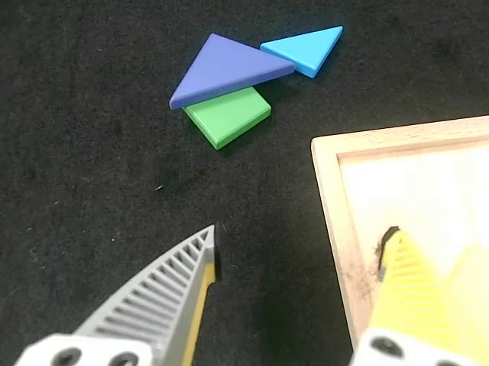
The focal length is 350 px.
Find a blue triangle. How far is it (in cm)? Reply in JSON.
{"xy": [306, 47], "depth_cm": 18.5}
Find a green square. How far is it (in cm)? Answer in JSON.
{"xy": [230, 116], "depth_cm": 17.3}
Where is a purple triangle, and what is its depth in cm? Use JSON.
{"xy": [225, 68], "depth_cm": 17.3}
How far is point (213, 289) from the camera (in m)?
0.15
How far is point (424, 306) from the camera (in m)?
0.09
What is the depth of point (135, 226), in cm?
16.5
